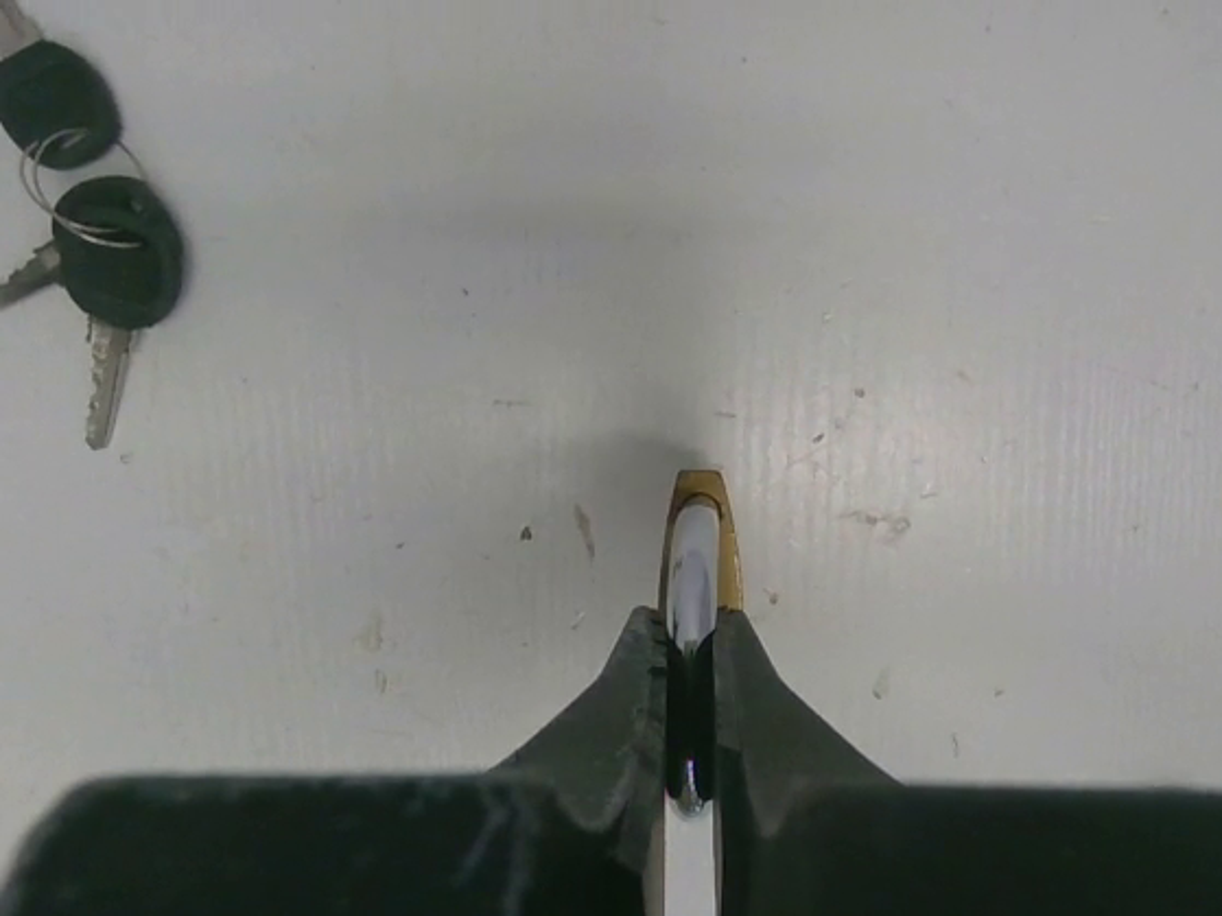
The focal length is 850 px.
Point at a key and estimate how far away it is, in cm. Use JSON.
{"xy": [55, 92], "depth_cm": 20.9}
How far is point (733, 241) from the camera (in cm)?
22.9
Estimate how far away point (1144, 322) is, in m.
0.238
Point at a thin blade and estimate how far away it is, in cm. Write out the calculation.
Location: (110, 339)
Opposite edges: (104, 447), (111, 329)
Span in pixels = sqrt((111 - 104)^2 + (447 - 329)^2) = 118 px
Physical span ≈ 3.2 cm
Depth = focal length * physical span / span in pixels = 850 * 3.2 / 118 = 23.1 cm
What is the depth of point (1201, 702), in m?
0.257
